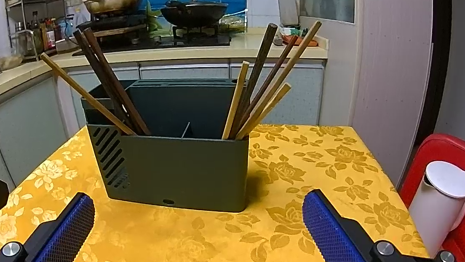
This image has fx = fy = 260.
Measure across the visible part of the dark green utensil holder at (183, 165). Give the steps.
True size ~ 17.3 cm
Opposite edges: (165, 80), (165, 205)
Size in the image = 205 - 80 = 125 px
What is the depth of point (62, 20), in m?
1.388
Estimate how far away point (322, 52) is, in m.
0.903
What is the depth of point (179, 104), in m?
0.331
